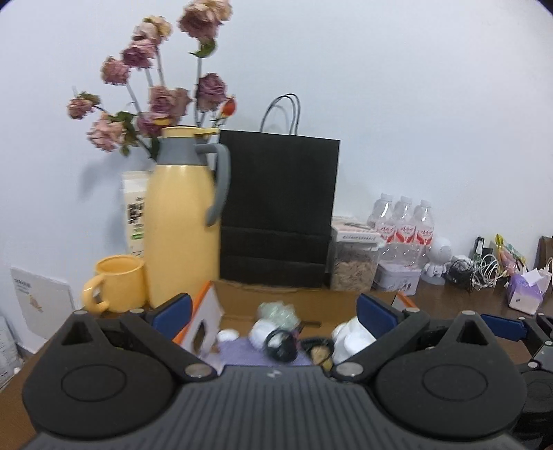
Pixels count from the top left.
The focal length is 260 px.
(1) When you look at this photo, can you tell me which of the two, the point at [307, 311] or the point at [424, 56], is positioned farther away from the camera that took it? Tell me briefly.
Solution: The point at [424, 56].
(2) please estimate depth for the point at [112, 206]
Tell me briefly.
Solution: It's 62.0 cm away.
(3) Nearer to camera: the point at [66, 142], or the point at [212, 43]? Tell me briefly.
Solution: It's the point at [212, 43].
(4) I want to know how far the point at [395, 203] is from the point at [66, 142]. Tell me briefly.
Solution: Around 99.3 cm, point to point.
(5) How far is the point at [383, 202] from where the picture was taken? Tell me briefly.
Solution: The point at [383, 202] sits about 61.6 cm away.
